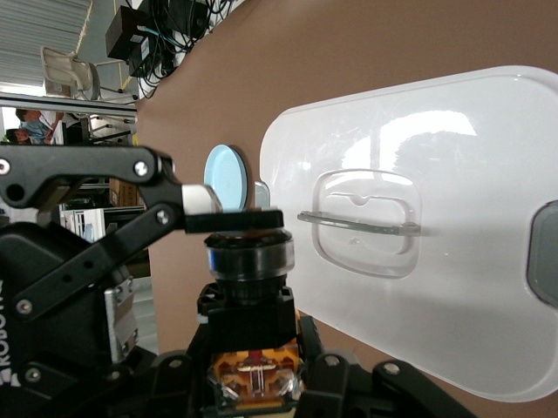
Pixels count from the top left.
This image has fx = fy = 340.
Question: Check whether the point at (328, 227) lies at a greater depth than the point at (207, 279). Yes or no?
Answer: No

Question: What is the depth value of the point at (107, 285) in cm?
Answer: Around 13.5 cm.

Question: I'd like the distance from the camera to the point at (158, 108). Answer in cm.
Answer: Roughly 111.6 cm.

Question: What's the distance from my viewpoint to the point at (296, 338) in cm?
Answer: 13.9 cm from the camera.

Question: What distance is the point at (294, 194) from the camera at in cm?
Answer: 38.0 cm or so.

